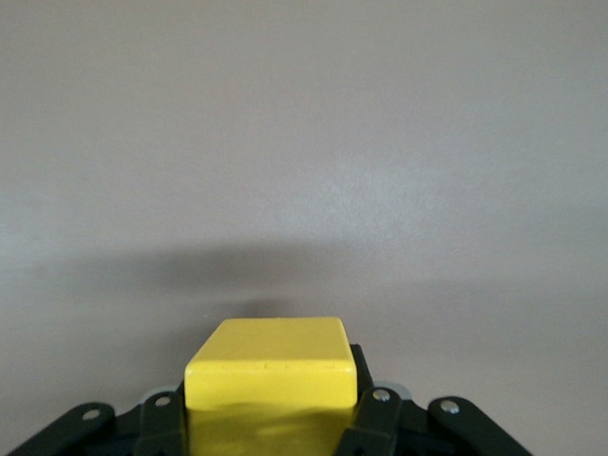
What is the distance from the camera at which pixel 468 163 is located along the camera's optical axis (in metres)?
0.253

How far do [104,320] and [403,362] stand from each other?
20.6cm

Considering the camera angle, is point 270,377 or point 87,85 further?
point 87,85

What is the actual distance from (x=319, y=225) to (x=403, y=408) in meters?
0.154

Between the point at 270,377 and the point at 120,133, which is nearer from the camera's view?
the point at 270,377

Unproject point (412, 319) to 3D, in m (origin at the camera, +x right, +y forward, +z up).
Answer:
(0.073, 0.251, -0.062)

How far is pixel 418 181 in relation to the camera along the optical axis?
0.253 metres

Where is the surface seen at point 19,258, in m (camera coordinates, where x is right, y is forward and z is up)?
(-0.197, 0.250, -0.020)

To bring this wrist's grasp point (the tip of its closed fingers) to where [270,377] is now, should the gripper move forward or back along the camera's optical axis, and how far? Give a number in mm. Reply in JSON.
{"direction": "back", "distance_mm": 59}

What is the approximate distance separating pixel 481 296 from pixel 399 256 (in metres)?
0.063

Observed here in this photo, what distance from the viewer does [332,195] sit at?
25.2 centimetres

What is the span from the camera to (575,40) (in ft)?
0.833

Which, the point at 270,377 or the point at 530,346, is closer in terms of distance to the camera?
the point at 270,377

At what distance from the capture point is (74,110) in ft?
0.827

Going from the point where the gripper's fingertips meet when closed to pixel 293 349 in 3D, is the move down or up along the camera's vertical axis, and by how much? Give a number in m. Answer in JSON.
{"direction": "up", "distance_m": 0.022}

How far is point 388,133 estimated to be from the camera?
0.253 meters

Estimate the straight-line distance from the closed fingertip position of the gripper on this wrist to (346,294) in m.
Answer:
0.097

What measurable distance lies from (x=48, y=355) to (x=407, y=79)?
0.311 metres

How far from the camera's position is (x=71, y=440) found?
95mm

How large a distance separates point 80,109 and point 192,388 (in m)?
0.230

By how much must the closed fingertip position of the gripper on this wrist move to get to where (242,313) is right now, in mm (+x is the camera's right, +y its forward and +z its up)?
(-33, 87, 2)

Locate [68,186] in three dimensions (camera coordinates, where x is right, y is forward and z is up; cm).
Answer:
(-16.4, 25.1, 3.0)

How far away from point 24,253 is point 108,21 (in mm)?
171

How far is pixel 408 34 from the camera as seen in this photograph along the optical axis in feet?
0.832

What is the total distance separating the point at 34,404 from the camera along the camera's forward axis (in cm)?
24.8
